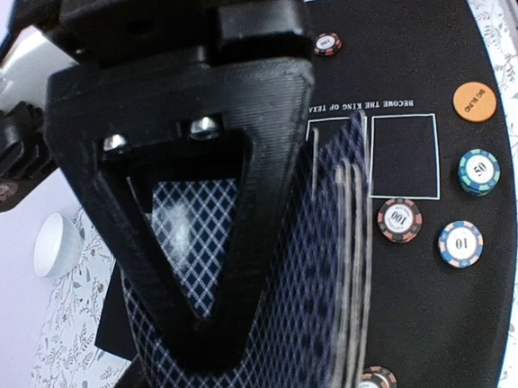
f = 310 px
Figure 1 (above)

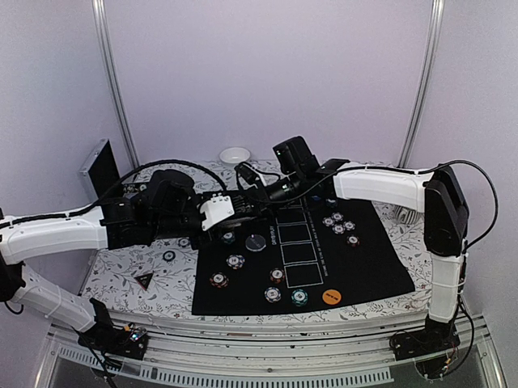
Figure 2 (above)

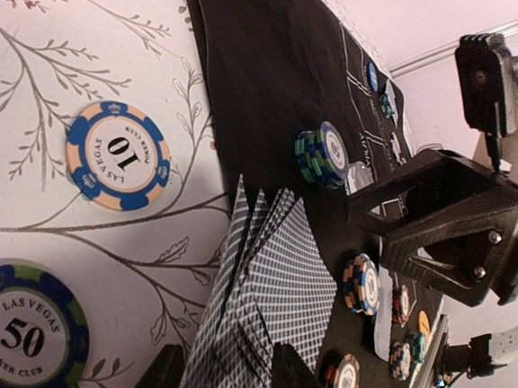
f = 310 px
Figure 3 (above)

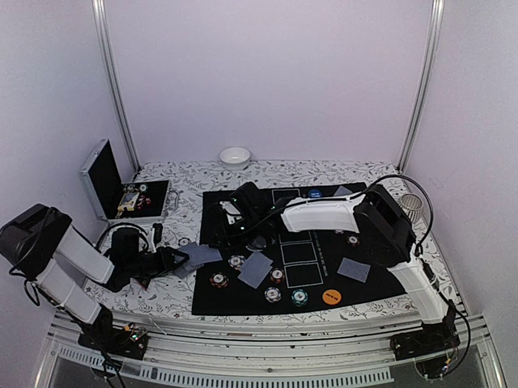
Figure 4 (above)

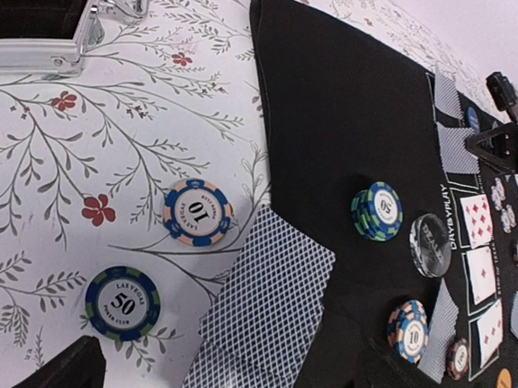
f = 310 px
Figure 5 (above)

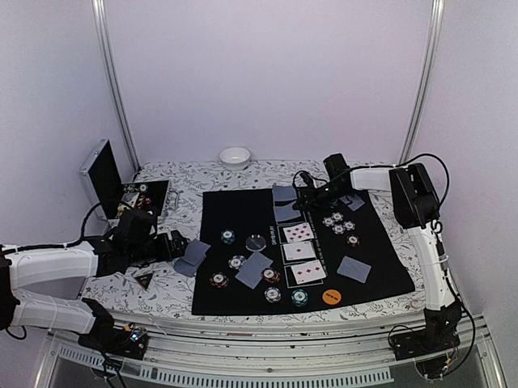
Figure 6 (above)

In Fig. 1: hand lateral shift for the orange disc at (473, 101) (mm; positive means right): +253
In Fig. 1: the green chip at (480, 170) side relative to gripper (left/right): right
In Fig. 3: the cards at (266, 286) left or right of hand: right
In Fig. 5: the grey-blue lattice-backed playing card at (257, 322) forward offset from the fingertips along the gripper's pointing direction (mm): 51
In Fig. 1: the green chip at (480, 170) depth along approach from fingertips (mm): 136
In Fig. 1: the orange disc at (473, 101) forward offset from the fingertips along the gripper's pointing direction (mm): 196
